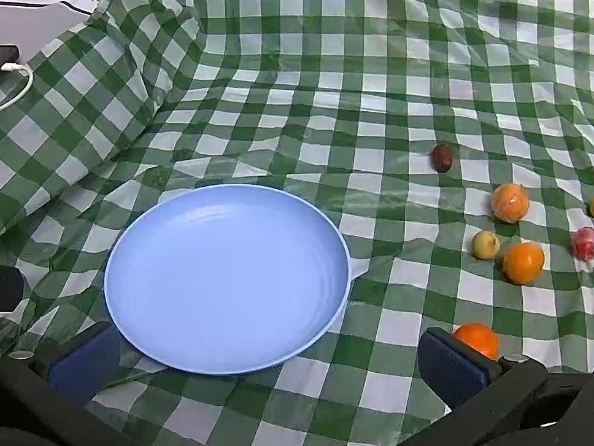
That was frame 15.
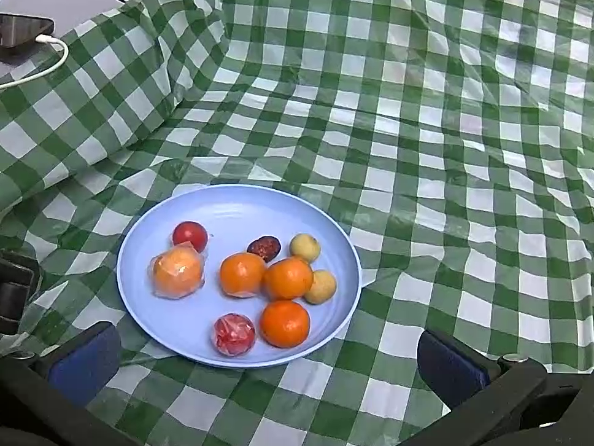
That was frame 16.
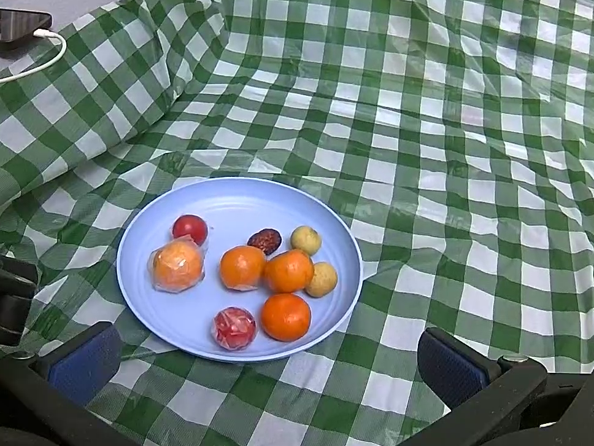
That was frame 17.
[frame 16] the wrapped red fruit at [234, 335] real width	3.1 cm
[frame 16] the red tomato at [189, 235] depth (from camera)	38.8 cm
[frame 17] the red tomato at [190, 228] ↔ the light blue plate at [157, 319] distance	8.5 cm
